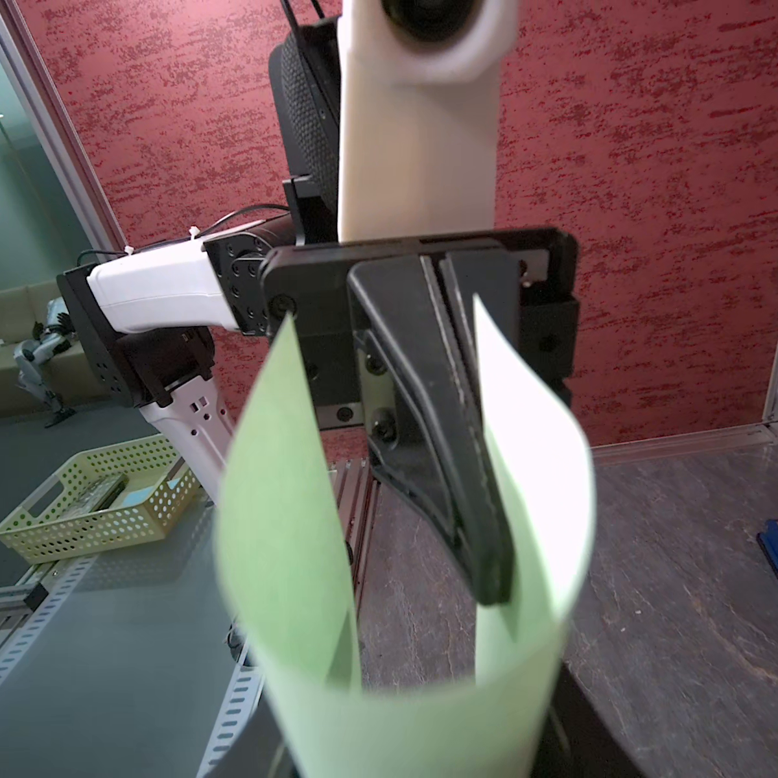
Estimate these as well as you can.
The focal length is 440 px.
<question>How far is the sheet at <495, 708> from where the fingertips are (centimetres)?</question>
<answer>4.4</answer>
